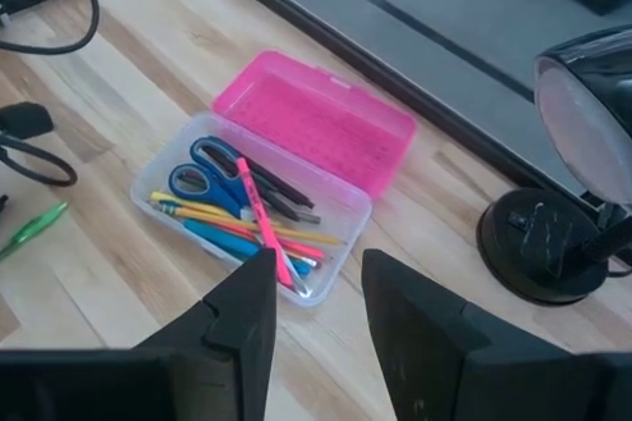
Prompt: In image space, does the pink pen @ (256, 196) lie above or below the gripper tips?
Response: Above.

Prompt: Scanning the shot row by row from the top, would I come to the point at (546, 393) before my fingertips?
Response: No.

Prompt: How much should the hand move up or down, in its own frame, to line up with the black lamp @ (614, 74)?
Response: 3.8 centimetres up.

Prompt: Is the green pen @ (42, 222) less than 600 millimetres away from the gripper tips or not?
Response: yes

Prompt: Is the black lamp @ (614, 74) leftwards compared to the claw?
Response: no

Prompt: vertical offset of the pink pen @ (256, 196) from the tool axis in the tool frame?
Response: 9.4 centimetres down.

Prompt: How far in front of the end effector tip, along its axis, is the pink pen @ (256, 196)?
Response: 29.5 centimetres.

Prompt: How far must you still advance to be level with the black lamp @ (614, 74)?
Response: Approximately 12.9 centimetres.

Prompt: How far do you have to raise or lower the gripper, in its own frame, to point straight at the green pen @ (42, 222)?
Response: 11.6 centimetres down.

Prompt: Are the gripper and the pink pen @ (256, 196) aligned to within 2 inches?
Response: no

